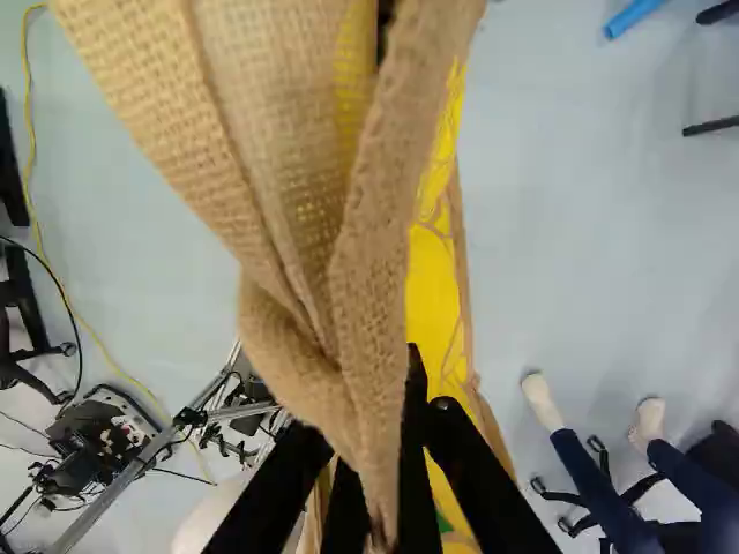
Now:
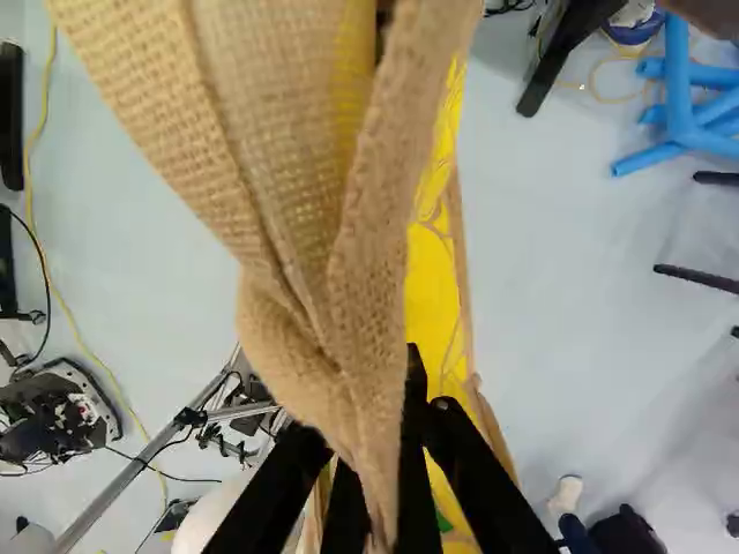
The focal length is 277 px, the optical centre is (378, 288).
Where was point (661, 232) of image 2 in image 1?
[680, 90]
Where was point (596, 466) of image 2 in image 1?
[675, 381]
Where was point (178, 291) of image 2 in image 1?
[192, 288]
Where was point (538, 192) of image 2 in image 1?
[534, 78]
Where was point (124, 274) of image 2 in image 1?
[137, 284]
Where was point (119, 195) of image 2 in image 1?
[116, 204]
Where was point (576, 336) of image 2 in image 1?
[617, 233]
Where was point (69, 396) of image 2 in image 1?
[112, 420]
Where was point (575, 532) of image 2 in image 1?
[667, 460]
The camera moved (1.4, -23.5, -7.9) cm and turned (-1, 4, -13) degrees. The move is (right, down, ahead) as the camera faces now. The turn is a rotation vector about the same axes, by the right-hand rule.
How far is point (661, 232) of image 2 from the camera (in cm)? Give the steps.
Same point in image 1: (680, 90)
Lens distortion: too large to triangulate
Depth ≈ 102.9 cm
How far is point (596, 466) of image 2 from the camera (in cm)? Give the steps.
Same point in image 1: (675, 381)
Lens distortion: too large to triangulate
Depth ≈ 140.3 cm
